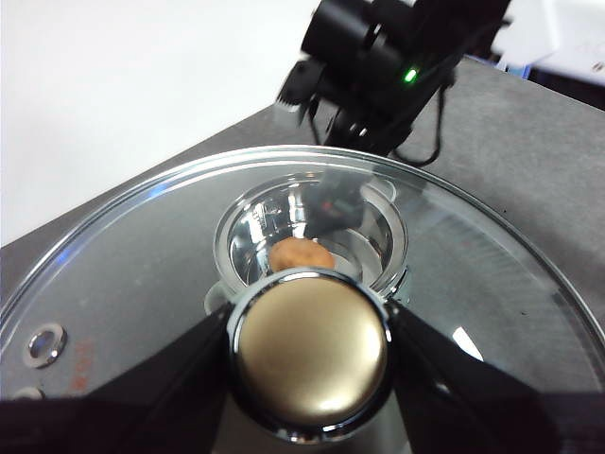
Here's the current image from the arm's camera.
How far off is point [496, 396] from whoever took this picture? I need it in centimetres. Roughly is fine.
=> Looks like 8 centimetres.
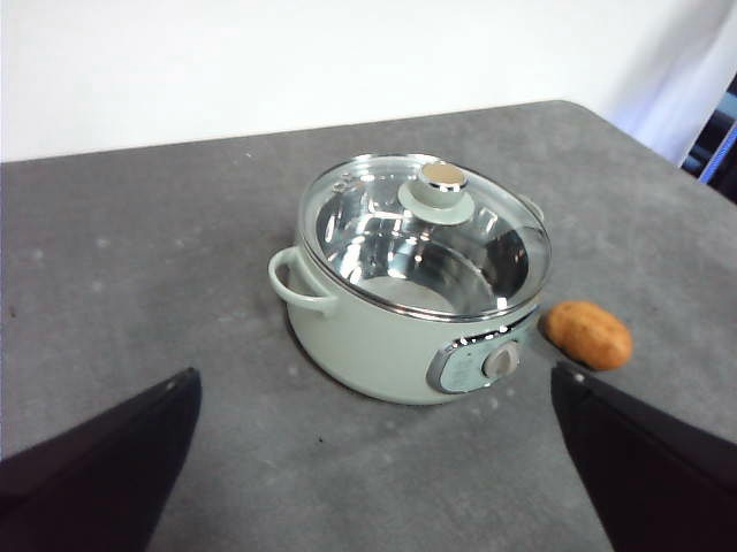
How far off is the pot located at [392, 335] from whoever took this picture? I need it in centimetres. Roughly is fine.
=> Looks like 42 centimetres.
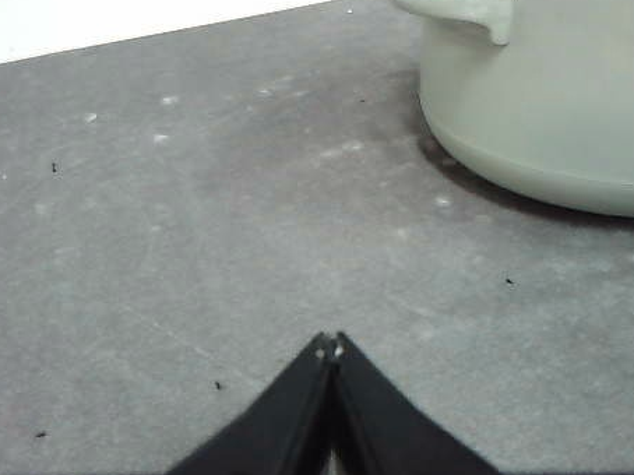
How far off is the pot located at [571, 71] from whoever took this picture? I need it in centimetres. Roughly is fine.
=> Looks like 28 centimetres.
